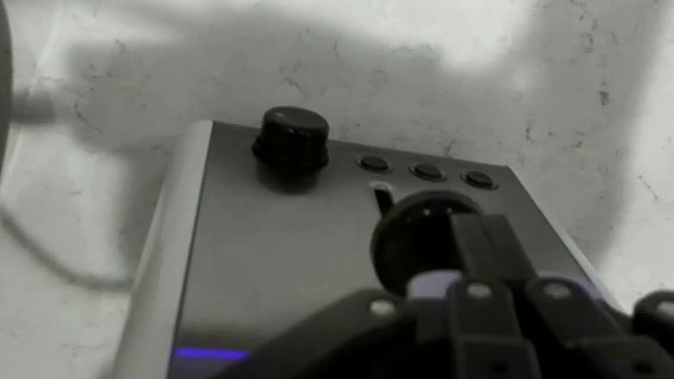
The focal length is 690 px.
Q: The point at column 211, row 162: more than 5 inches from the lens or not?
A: yes
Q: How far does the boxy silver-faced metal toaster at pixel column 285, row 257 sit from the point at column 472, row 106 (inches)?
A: 6 inches
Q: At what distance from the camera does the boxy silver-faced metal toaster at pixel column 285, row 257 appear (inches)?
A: 8 inches
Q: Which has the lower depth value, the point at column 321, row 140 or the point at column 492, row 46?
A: the point at column 321, row 140
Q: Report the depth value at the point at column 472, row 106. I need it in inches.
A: 12 inches
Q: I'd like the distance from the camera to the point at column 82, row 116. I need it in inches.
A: 12 inches
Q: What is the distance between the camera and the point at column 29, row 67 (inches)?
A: 11 inches
